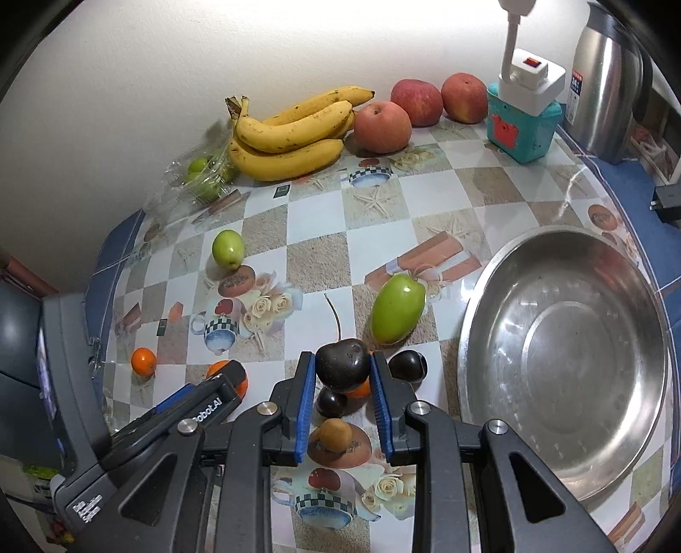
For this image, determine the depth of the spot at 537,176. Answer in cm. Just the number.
22.4
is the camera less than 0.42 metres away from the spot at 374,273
Yes.
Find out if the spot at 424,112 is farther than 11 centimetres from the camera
Yes.
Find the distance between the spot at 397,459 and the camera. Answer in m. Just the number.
0.064
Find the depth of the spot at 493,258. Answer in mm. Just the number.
174
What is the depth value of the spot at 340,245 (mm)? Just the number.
257
